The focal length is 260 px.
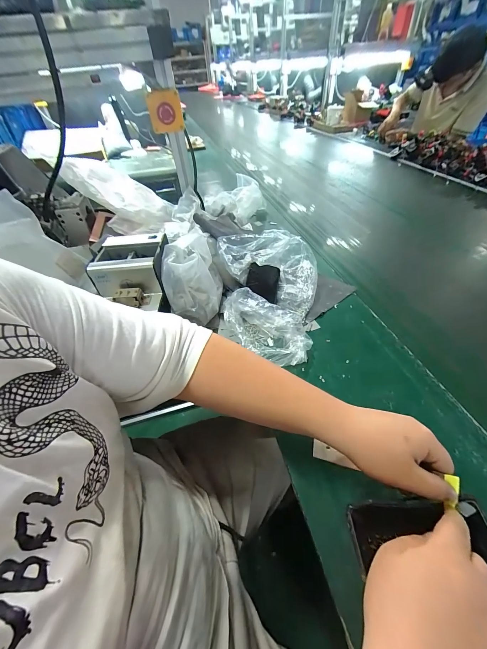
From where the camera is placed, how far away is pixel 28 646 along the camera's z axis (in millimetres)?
152

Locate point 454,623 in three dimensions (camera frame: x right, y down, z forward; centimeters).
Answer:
(14.0, 19.9, 17.0)

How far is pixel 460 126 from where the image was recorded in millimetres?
1464

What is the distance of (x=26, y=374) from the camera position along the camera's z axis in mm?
200

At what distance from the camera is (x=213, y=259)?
604 millimetres

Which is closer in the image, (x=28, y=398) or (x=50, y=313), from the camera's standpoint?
(x=28, y=398)

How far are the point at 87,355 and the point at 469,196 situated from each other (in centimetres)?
138.1

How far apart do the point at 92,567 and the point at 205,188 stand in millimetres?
1405

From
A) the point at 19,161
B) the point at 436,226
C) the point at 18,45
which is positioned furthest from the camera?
the point at 436,226

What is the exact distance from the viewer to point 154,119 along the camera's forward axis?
0.590 meters

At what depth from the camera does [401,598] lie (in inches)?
7.42

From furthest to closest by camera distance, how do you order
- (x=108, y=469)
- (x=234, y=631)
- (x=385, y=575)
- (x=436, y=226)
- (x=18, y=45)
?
(x=436, y=226), (x=18, y=45), (x=234, y=631), (x=108, y=469), (x=385, y=575)

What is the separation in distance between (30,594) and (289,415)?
0.781 ft

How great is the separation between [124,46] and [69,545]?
0.702m

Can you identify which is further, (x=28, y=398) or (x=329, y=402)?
(x=329, y=402)

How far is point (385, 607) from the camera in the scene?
18.9cm

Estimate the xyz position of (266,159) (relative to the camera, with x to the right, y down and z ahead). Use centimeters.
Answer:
(15.8, -115.7, 179.4)

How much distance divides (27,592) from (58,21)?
772 millimetres

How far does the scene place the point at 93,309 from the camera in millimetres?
264

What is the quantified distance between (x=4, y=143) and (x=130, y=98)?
1.431m

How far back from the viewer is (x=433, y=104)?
1464 millimetres

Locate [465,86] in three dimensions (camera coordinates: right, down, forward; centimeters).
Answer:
(117.6, -126.1, 136.1)

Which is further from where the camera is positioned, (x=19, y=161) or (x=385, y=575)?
(x=19, y=161)
